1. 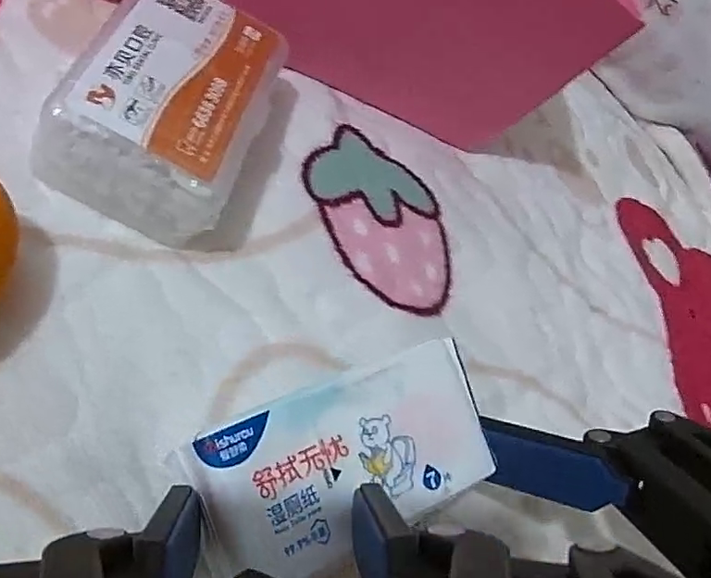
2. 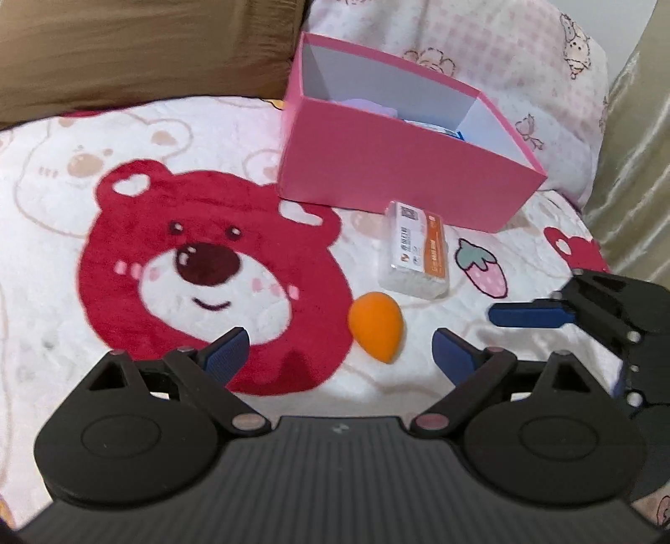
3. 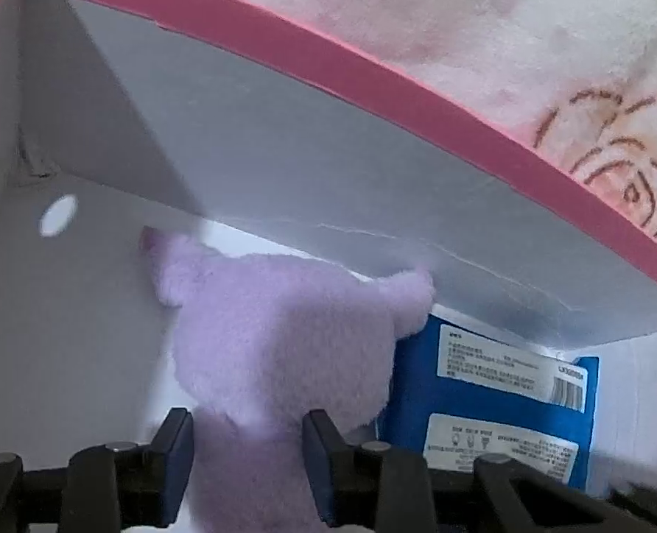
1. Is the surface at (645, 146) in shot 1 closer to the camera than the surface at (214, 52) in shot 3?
No.
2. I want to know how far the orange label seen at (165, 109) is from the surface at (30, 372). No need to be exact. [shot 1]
Around 3 inches.
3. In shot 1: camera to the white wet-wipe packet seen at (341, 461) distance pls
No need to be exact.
Around 6 inches.
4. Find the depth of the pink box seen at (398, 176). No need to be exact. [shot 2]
Around 11 inches.
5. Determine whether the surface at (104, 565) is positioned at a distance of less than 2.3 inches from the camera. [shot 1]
No.
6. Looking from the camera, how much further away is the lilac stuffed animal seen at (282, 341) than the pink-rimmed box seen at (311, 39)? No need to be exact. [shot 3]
Around 2 inches.
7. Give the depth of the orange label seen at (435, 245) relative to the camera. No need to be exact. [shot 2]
Around 11 inches.
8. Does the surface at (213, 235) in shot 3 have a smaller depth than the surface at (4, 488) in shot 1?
No.
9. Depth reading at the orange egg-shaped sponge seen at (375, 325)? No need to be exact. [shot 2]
Around 8 inches.
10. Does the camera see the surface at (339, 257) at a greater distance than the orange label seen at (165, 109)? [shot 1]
Yes.
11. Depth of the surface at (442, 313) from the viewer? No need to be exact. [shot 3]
Around 9 inches.
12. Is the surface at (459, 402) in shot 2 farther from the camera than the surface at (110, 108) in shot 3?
No.
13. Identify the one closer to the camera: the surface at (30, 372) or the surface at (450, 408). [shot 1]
The surface at (30, 372).
